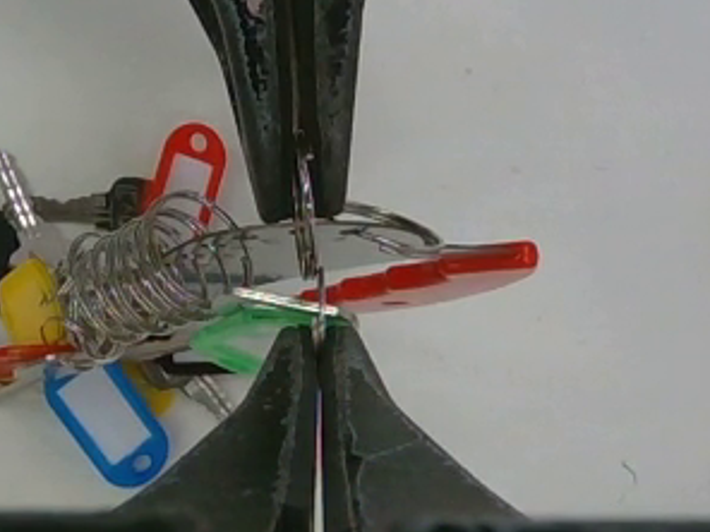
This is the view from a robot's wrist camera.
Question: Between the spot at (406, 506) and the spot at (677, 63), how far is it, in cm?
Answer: My estimate is 38.9cm.

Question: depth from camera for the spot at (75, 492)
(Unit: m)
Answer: Estimated at 0.274m.

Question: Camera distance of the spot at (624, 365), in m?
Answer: 0.372m, roughly.

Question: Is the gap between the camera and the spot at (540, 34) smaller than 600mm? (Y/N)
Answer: Y.

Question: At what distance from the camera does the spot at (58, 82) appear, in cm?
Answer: It's 29.9cm away.

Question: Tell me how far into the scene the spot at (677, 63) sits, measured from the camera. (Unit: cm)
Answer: I'd estimate 42.4cm.

